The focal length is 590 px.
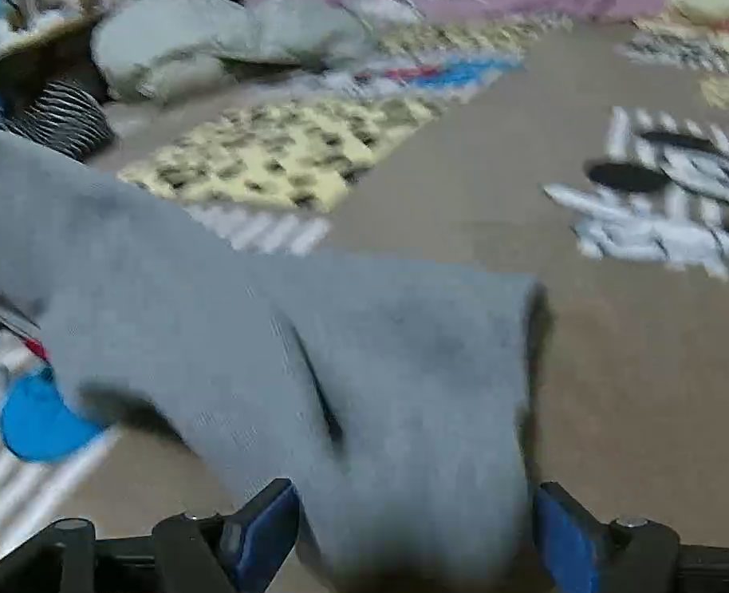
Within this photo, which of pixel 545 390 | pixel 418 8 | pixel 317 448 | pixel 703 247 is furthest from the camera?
pixel 418 8

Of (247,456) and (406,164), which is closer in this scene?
(247,456)

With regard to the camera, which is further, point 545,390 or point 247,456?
point 545,390

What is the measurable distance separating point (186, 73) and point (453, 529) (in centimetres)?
85.7

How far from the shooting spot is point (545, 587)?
0.509 feet

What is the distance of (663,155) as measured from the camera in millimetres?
408

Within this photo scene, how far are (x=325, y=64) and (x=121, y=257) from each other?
75.0cm

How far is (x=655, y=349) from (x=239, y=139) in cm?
47.7

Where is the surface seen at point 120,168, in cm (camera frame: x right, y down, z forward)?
(-27.3, -14.7, 61.6)

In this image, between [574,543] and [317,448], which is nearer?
[574,543]

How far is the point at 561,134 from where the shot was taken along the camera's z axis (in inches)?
18.53

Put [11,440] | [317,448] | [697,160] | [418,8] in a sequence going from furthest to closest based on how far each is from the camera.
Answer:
[418,8]
[697,160]
[11,440]
[317,448]

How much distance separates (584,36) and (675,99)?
43.1cm

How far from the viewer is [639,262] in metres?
0.292

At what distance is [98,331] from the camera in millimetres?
238

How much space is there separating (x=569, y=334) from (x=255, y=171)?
0.325 meters

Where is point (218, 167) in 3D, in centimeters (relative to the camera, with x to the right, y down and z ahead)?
(-13.2, -11.8, 51.9)

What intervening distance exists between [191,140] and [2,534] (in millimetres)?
521

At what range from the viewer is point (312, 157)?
49.6 cm

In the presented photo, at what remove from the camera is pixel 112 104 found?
0.994 meters

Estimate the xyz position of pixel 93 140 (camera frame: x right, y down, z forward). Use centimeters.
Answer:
(-35.2, -20.7, 69.6)

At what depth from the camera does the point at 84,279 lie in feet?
0.799

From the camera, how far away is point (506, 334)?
0.711ft
